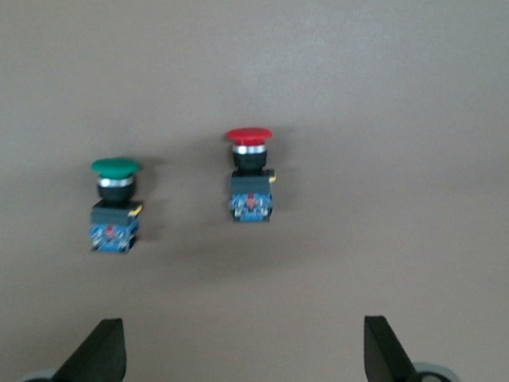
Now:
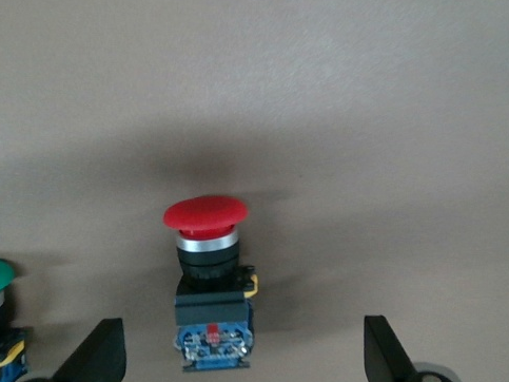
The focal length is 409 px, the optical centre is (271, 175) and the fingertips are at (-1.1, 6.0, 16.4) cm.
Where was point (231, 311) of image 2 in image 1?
[261, 187]
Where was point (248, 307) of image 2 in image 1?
[270, 188]
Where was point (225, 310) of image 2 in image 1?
[258, 186]
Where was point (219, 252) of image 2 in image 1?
[256, 155]
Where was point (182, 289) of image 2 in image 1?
[235, 174]
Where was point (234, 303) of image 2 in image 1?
[263, 183]
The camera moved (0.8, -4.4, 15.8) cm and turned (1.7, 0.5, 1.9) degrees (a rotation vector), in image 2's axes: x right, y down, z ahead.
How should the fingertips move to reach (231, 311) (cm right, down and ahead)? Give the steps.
Same point in image 1: (261, 187)
Lens distortion: small
With the camera's turn undone = (261, 187) rotated by (-1.7, -0.5, -1.9) degrees = (258, 200)
Parallax in y = 200 - 311 = -111 px
Pixels from centre = 200 - 175 = 25 px
Depth = (focal length * move down - pixels from centre * move ahead) / parallax = (409 * (-4.4) - 25 * 15.8) / (-111) = (-1799.6 - 395) / (-111) = -2194.6 / (-111) = 19.8 cm
Right of the camera = (x - centre x) * depth / focal length = (231 - 271) * 19.8 / 409 = -1.9 cm
Down from the camera = (y - centre y) * depth / focal length = (311 - 175) * 19.8 / 409 = 6.6 cm
Offset = (right, down, depth) - fingertips = (-1.9, 6.6, 19.8) - (-1.1, 6.0, 16.4) = (-0.8, 0.6, 3.4) cm
If I closed now, would that point be between the fingertips? no
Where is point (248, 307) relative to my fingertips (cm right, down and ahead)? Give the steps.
Same point in image 1: (270, 188)
Lens distortion: small
With the camera's turn undone = (270, 188) rotated by (-1.7, -0.5, -1.9) degrees = (267, 200)
Parallax in y = 200 - 307 = -107 px
Pixels from centre = 200 - 175 = 25 px
Depth = (focal length * move down - pixels from centre * move ahead) / parallax = (409 * (-4.4) - 25 * 15.8) / (-107) = (-1799.6 - 395) / (-107) = -2194.6 / (-107) = 20.5 cm
Right of the camera = (x - centre x) * depth / focal length = (248 - 271) * 20.5 / 409 = -1.2 cm
Down from the camera = (y - centre y) * depth / focal length = (307 - 175) * 20.5 / 409 = 6.6 cm
Offset = (right, down, depth) - fingertips = (-1.2, 6.6, 20.5) - (-1.1, 6.0, 16.4) = (-0.1, 0.6, 4.1) cm
If I closed now, would that point be between the fingertips? no
